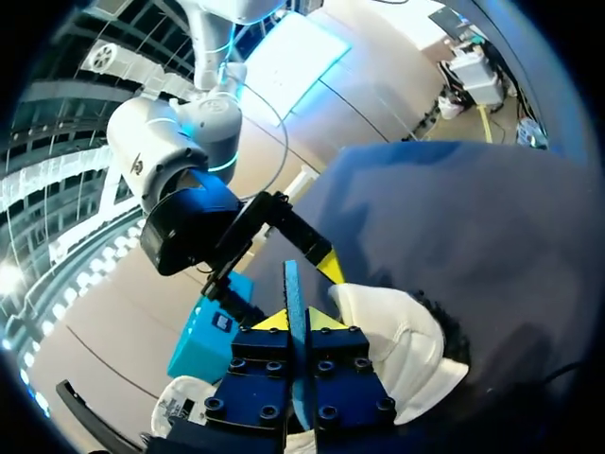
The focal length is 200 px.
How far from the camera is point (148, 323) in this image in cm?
137.5

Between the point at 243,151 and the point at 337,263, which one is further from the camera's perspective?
the point at 243,151

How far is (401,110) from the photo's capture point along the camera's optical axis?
172.6 cm

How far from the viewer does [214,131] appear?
0.796 ft

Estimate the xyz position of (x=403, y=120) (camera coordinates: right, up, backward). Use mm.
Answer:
(1146, 1245, -1784)

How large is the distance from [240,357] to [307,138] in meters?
2.097

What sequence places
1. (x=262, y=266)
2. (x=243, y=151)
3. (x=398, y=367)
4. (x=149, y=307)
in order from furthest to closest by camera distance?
1. (x=243, y=151)
2. (x=149, y=307)
3. (x=262, y=266)
4. (x=398, y=367)

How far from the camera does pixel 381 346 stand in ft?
0.261

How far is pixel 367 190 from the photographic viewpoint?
42.5 cm

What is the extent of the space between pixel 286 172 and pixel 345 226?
1849 millimetres

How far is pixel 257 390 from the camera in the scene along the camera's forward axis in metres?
0.052

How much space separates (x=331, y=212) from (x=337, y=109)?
67.02 inches

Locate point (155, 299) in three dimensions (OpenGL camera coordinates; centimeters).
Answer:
(-153.4, -71.5, -160.7)

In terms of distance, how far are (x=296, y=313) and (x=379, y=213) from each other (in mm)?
287

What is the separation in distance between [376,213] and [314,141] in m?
1.818

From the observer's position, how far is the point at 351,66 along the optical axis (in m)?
1.491

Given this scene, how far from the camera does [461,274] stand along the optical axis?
143 mm

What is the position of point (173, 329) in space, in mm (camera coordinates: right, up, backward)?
(-1292, -993, -1542)

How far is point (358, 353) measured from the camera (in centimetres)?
7.0

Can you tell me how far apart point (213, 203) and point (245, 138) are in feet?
7.271

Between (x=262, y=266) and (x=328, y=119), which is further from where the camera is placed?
(x=328, y=119)

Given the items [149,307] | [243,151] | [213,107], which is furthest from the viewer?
[243,151]

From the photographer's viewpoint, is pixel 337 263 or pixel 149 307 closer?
pixel 337 263
